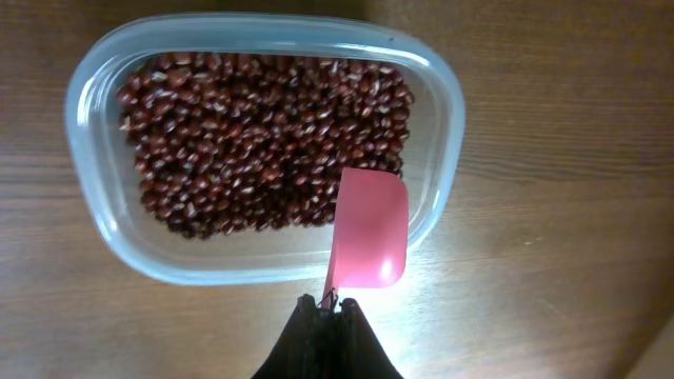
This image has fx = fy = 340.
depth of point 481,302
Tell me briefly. Depth: 34.2 cm.
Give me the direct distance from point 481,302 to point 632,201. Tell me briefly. Around 16.9 cm.
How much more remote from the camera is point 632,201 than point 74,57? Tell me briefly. Point 632,201 is farther by 14.4 cm.
